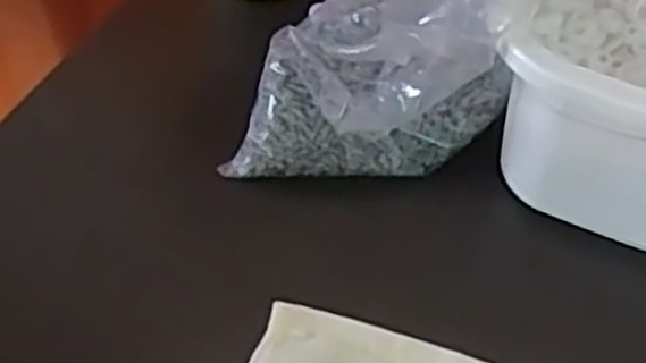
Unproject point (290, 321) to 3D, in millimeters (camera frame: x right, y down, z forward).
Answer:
(-14, 63, 410)

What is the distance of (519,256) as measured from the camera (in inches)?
18.95

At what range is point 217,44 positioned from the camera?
1.898ft

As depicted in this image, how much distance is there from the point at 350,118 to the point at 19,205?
196 millimetres

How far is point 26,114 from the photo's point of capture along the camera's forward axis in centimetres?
49.4

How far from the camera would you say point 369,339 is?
0.408 meters

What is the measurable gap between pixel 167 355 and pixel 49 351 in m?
0.078

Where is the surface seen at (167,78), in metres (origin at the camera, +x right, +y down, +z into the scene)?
(-0.098, -0.066, 0.565)

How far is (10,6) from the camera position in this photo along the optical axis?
3.369 ft

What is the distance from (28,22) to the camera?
3.443 ft

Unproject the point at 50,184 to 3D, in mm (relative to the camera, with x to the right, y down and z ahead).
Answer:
(-151, 0, 512)

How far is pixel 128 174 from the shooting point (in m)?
0.550

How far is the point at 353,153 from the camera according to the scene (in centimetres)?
45.3

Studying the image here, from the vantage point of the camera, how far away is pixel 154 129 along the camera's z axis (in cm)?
55.8

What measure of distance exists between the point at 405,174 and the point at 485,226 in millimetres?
59

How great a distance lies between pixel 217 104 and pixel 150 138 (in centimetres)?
5.3
